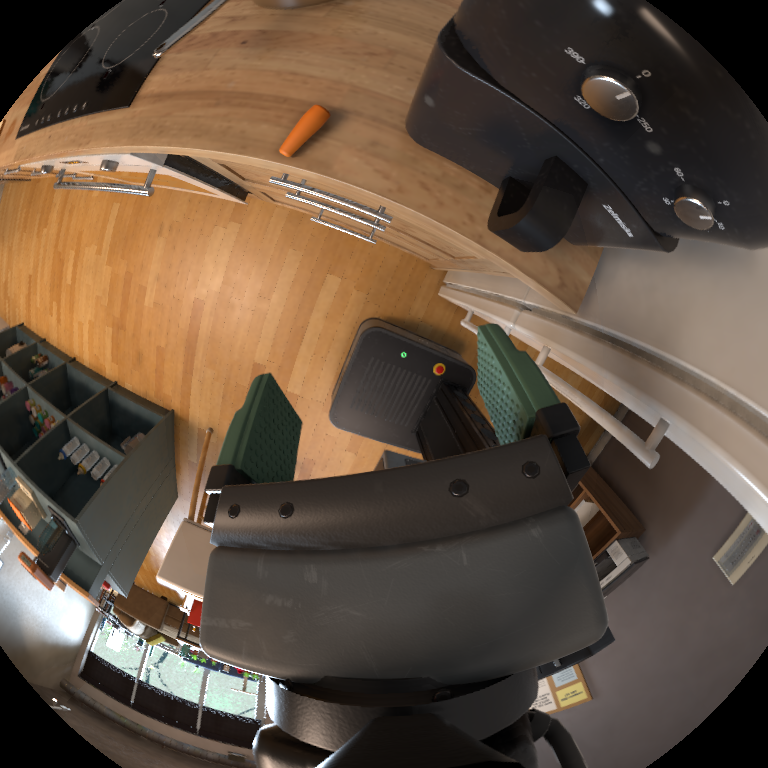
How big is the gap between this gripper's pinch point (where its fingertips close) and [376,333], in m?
0.877

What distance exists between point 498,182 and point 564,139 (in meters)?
0.124

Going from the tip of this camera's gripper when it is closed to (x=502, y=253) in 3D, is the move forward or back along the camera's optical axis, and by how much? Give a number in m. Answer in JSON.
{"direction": "forward", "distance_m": 0.162}

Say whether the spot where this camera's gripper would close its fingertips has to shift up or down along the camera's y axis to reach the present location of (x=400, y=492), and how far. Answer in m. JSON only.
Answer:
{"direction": "down", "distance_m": 0.027}

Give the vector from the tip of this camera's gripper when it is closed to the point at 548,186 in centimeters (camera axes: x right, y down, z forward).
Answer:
(12.2, -14.1, 1.1)

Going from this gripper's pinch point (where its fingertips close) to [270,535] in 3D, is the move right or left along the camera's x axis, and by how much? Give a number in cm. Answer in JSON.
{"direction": "left", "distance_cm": 2.6}

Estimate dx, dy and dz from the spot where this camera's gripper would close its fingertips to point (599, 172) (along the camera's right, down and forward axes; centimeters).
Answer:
(15.7, -15.0, -1.5)

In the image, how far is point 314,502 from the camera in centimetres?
6.4

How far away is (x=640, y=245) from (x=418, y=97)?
23.8 centimetres

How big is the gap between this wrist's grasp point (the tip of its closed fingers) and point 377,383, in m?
0.938

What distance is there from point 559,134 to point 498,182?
0.411 feet

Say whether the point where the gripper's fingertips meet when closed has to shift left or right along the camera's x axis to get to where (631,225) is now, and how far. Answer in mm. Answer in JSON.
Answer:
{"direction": "right", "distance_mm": 215}

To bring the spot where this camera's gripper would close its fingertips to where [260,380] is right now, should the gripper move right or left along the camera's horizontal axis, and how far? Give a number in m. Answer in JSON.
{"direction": "left", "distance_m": 0.054}

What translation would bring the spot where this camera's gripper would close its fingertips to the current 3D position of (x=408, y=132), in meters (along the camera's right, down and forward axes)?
(0.028, -0.256, 0.074)

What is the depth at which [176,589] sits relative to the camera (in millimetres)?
2328

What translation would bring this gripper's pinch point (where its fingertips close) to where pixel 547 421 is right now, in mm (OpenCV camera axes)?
(49, 13, -61)

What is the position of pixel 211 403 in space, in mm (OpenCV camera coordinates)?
(-928, 105, 1309)

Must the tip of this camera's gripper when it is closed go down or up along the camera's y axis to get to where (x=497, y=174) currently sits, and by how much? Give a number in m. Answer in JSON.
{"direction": "up", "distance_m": 0.206}

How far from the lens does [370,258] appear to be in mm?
1107

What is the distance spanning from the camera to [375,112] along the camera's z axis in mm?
212
